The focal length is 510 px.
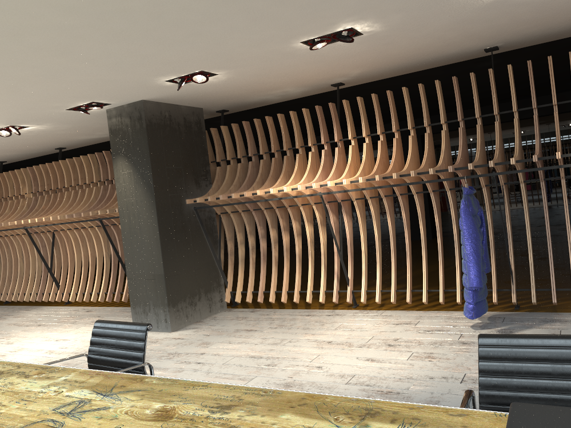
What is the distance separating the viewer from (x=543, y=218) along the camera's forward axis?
443 inches

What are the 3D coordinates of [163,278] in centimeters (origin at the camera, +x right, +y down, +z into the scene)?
(-145, 76, 604)

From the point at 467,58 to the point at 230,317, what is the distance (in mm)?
4229

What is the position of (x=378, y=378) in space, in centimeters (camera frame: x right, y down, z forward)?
(71, 125, 386)

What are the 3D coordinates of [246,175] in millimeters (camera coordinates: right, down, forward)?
(-538, -531, 7010)

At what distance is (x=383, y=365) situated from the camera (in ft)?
13.5

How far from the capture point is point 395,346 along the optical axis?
4.56m

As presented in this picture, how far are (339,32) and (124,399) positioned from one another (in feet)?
11.1

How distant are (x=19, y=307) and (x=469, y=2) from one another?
8879mm

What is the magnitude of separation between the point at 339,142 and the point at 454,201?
5.08 feet

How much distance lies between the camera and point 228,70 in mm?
5083

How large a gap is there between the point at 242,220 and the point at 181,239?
108 cm

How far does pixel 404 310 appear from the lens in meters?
5.85

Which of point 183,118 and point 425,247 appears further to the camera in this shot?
point 183,118

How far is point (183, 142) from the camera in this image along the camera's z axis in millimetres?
6512

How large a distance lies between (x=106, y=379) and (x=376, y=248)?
4.25m

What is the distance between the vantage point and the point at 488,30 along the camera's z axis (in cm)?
471

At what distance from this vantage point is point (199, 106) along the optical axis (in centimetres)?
674

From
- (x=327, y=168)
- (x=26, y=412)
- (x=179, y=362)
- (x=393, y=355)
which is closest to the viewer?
(x=26, y=412)

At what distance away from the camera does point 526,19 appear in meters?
4.50

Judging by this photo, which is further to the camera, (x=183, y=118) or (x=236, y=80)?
(x=183, y=118)

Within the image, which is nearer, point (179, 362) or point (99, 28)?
point (99, 28)

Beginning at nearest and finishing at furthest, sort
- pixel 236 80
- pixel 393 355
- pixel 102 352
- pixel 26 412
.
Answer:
1. pixel 26 412
2. pixel 102 352
3. pixel 393 355
4. pixel 236 80
